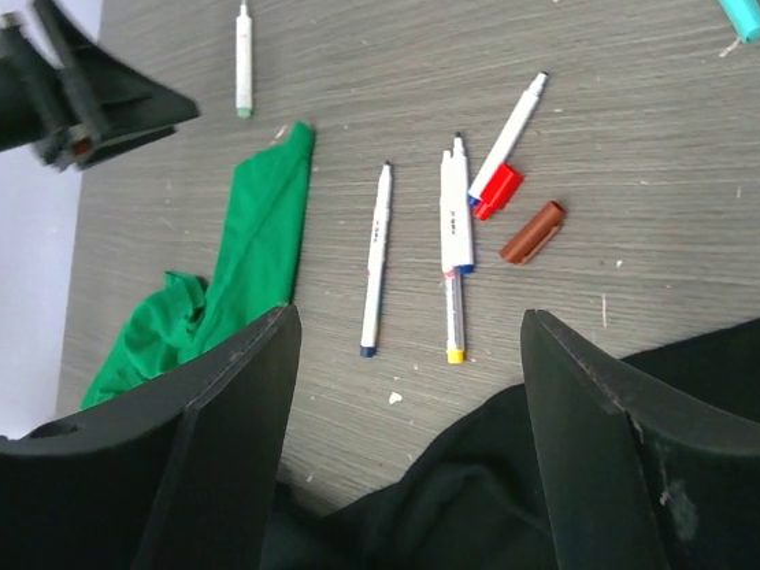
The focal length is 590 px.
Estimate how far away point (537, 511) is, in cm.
29.3
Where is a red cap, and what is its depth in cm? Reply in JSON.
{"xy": [499, 191], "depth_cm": 33.2}
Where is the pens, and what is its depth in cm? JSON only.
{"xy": [374, 262], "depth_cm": 39.4}
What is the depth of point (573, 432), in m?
0.101
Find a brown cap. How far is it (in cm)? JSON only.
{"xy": [532, 232], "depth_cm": 31.7}
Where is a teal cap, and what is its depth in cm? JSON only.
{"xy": [742, 7], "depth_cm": 25.7}
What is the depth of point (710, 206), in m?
0.269
